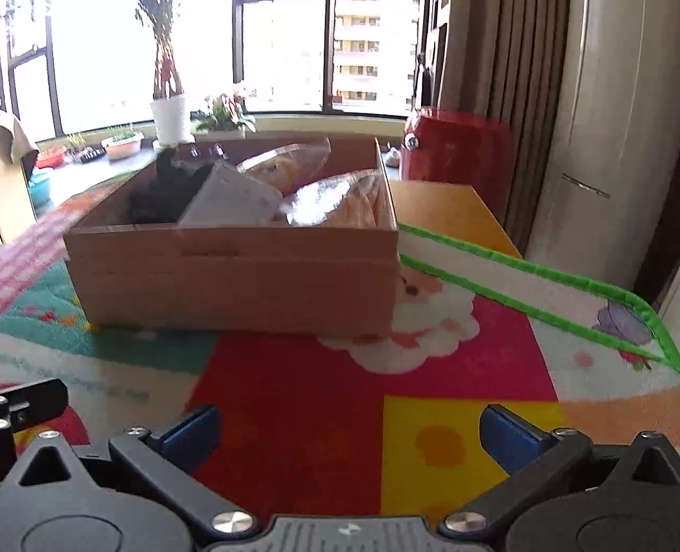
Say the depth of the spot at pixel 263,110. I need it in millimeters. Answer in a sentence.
The spot at pixel 263,110 has a depth from the camera of 2776 millimeters.
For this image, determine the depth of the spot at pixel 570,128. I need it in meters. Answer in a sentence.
Looking through the camera, the spot at pixel 570,128 is about 0.775 meters away.
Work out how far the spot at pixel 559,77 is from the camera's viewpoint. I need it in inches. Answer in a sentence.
The spot at pixel 559,77 appears at a camera distance of 32.4 inches.
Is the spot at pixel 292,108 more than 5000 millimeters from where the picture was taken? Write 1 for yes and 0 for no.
0
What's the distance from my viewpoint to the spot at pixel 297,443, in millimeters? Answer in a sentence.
From the viewpoint of this photo, the spot at pixel 297,443 is 160 millimeters away.
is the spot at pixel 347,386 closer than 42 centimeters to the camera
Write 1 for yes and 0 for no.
1
